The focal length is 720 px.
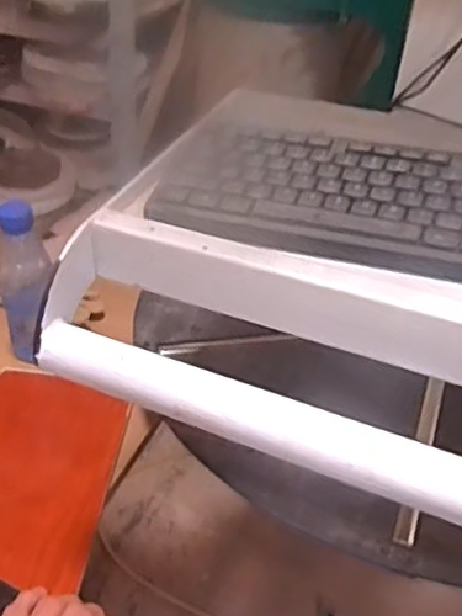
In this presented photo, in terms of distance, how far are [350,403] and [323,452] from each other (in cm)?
33.1

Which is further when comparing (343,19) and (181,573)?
(343,19)

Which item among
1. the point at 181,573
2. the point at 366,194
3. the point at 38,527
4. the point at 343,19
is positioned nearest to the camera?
the point at 366,194

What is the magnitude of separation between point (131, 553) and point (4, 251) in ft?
3.170

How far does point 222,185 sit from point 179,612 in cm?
110.6

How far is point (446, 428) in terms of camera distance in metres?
0.726

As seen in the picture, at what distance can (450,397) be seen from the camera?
30.06 inches

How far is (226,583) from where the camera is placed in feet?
4.923

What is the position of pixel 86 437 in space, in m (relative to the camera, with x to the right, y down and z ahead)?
(-0.159, 0.144, 0.763)

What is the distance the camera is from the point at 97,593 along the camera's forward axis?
1.450 meters

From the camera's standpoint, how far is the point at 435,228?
0.513 m

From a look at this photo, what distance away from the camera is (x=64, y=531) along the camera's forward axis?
0.666 m

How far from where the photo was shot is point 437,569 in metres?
0.601

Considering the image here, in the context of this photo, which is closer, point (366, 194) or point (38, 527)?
point (366, 194)

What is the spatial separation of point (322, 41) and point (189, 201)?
1532 mm

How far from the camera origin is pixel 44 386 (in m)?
0.821

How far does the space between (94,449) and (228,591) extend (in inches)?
34.28

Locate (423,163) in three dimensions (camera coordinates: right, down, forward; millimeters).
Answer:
(135, -100, 564)

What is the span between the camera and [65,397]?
2.633 feet

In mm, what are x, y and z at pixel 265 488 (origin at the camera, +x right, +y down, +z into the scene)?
(30, 166, 649)

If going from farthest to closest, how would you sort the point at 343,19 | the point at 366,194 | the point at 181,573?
the point at 343,19 > the point at 181,573 > the point at 366,194

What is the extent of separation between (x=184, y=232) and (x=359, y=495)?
31.0 centimetres
